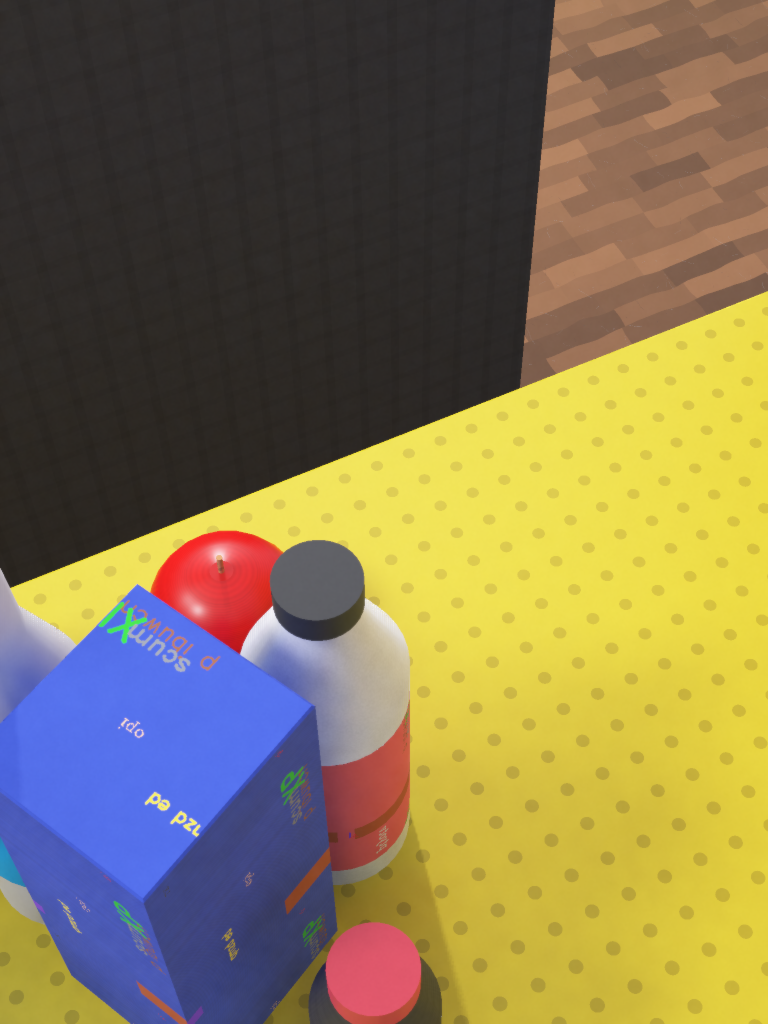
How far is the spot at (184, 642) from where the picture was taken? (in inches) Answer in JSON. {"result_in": 19.7}
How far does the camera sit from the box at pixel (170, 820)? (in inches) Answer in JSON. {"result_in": 18.5}
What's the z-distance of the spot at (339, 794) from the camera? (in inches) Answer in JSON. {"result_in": 23.1}
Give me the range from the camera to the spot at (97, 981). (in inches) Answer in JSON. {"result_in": 23.9}
